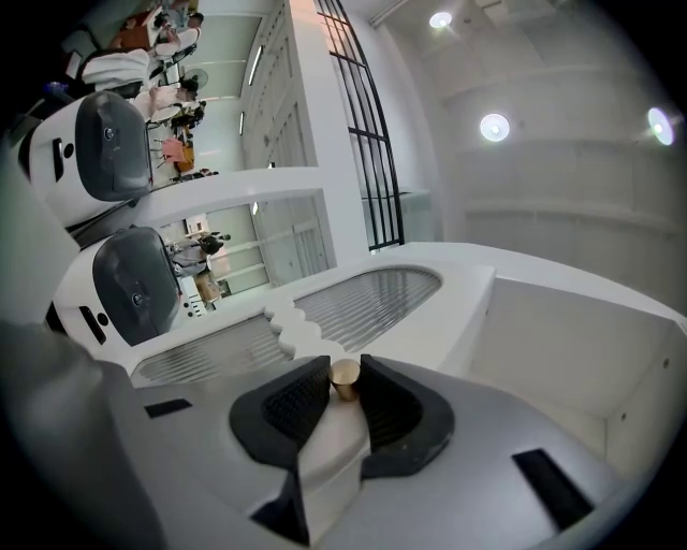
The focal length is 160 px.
### please estimate depth for the door @ <366, 301>
[cm] Answer in a sentence.
The camera sees the door @ <366, 301> at a depth of 22.6 cm.

### Please determine how far apart the small brass knob @ <345, 375> and the spot at pixel <436, 279> are. [cm] Answer in a sentence.
The distance from the small brass knob @ <345, 375> to the spot at pixel <436, 279> is 22.6 cm.

### What is the distance between the camera and the spot at pixel <263, 172> in cm? Answer in a sentence.
From the lens, the spot at pixel <263, 172> is about 109.3 cm away.

### From the camera, how far is the spot at pixel <306, 292> in cm? Answer in a sentence.
The depth of the spot at pixel <306, 292> is 29.1 cm.

